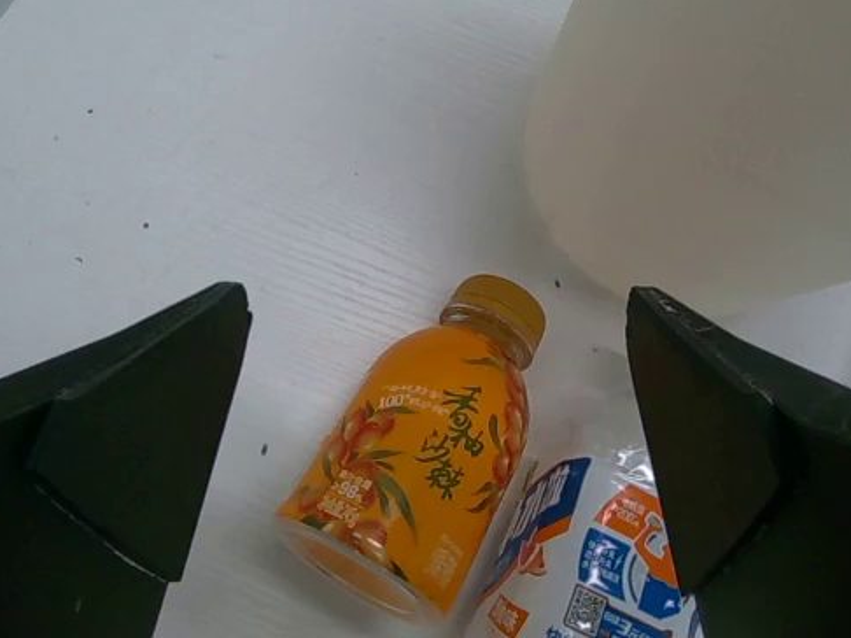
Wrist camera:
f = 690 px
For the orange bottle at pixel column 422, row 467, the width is 5.9 cm.
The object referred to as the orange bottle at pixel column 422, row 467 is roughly 11.9 cm long.
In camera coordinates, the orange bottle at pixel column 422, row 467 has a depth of 20.8 cm.
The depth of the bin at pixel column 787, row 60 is 15.7 cm.
